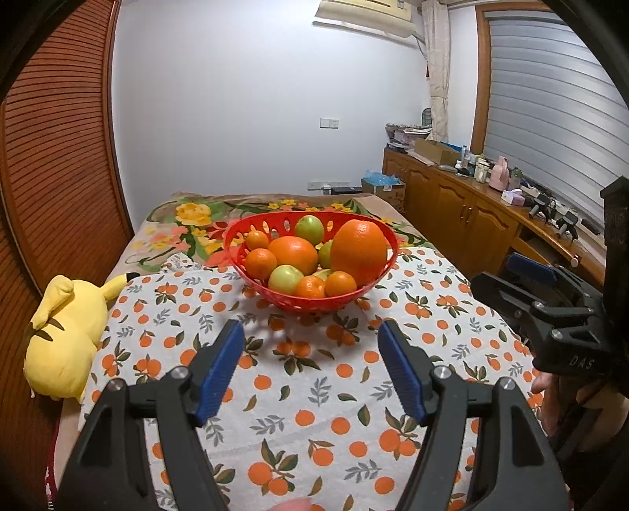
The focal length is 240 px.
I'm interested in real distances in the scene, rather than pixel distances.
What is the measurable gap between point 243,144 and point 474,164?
6.273 feet

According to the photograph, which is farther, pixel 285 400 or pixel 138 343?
pixel 138 343

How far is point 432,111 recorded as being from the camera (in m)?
1.656

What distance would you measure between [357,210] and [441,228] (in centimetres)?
72.2

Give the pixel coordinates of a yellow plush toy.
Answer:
(67, 334)

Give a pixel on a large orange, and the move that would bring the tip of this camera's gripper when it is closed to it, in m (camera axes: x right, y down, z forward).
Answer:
(359, 252), offset (0.057, -0.046, 0.159)

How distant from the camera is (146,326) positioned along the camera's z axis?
0.999 feet

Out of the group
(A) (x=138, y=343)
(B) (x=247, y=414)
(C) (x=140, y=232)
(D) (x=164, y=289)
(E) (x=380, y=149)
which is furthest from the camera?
(E) (x=380, y=149)

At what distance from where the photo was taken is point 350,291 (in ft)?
0.926

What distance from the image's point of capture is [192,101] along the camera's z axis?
4.907 feet

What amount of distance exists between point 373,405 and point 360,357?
0.069 meters

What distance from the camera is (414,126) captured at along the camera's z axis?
6.027ft

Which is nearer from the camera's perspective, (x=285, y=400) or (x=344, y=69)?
(x=285, y=400)

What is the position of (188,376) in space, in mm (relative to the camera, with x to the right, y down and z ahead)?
(-44, 41, 70)

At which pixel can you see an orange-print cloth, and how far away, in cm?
(315, 397), 24.5 cm

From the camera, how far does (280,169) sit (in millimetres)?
2084

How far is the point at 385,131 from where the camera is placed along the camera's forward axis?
2052 mm

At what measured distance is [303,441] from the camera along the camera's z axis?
7.87 inches

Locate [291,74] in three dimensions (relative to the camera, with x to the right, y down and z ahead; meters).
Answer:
(-0.178, -1.569, 1.577)

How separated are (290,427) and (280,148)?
2.132 meters
